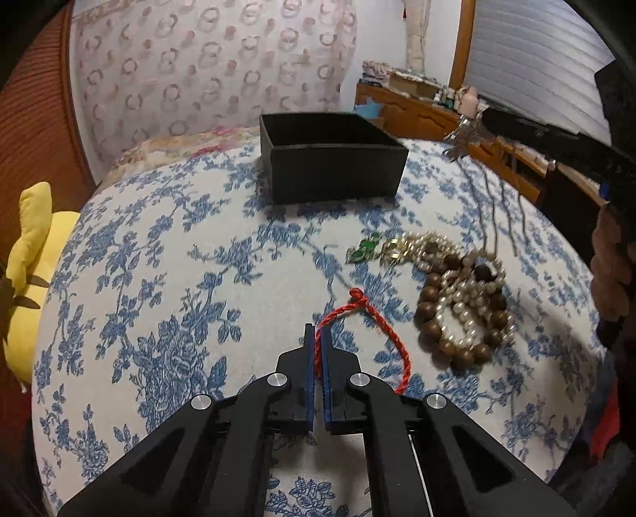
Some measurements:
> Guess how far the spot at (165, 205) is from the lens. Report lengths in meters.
0.208 meters.
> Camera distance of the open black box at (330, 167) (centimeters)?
19.5 centimeters.
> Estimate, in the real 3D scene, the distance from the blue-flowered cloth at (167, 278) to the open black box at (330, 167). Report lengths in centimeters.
15.7 centimeters.
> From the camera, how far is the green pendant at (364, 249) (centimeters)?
17.8 centimeters.
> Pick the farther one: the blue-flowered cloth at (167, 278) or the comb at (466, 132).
The blue-flowered cloth.
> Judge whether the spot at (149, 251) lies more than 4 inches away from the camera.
Yep.
